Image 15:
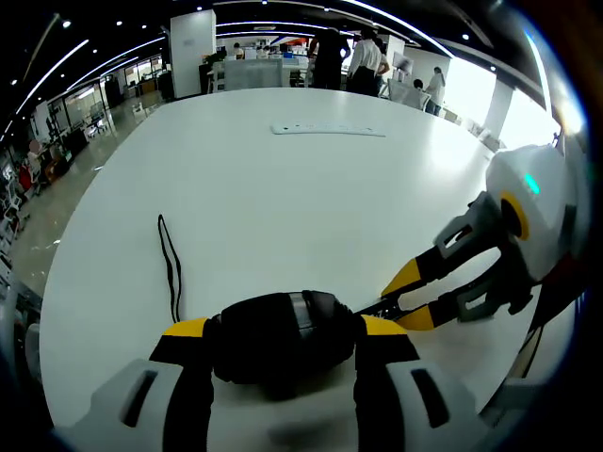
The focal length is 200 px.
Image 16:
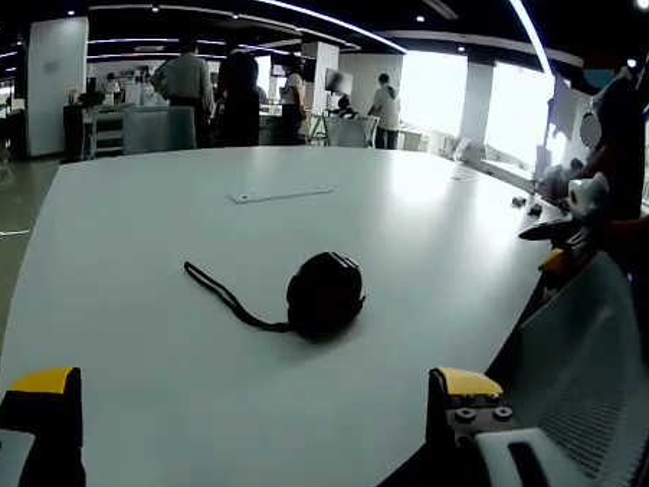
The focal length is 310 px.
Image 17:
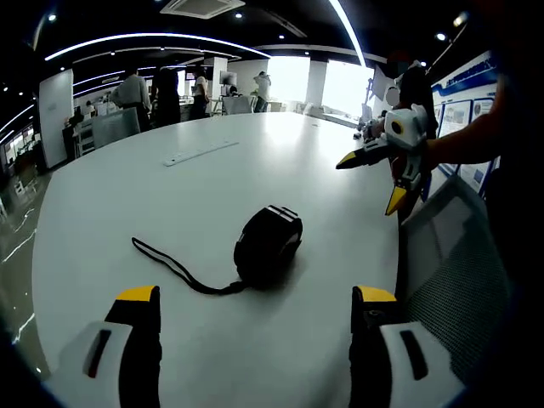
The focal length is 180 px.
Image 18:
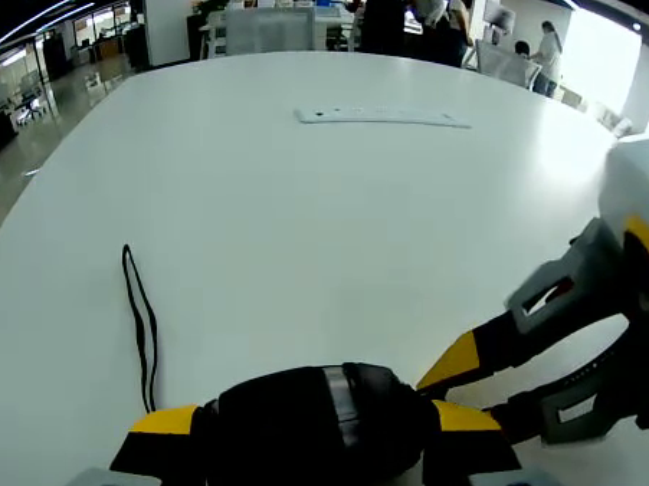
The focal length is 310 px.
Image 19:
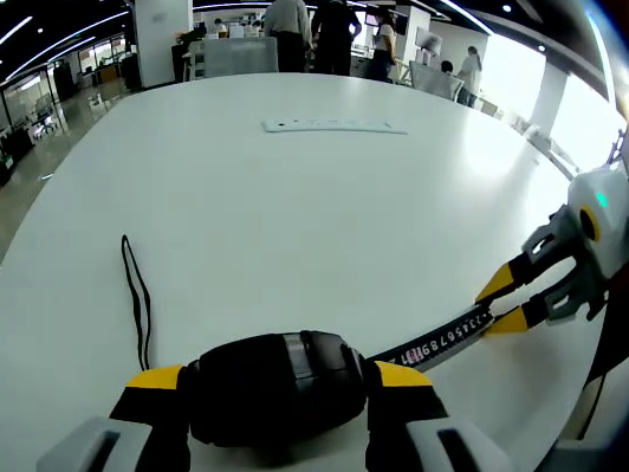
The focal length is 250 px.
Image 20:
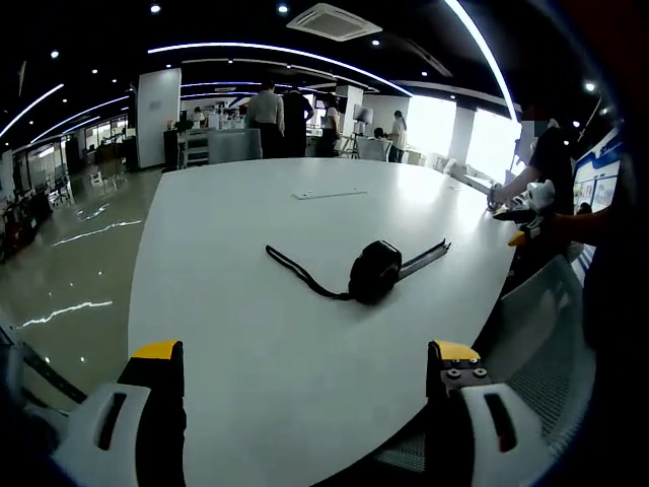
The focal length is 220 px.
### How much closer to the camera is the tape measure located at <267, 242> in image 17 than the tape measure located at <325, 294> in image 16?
15.3 cm

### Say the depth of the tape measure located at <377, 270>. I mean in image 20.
30.1 cm

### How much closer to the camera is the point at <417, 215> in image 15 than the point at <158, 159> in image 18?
6.6 cm

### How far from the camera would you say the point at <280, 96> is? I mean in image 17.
557.4 cm

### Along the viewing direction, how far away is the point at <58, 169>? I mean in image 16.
72.9 cm

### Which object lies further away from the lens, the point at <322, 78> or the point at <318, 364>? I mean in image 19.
The point at <322, 78>

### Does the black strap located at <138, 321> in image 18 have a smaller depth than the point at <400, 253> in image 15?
Yes

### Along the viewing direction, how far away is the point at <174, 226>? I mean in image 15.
21.3 cm

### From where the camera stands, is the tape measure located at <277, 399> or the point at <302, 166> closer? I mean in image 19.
The tape measure located at <277, 399>

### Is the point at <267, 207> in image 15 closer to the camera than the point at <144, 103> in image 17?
Yes

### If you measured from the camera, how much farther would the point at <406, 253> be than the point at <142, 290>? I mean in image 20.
19.5 cm

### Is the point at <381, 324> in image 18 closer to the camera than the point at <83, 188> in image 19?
Yes

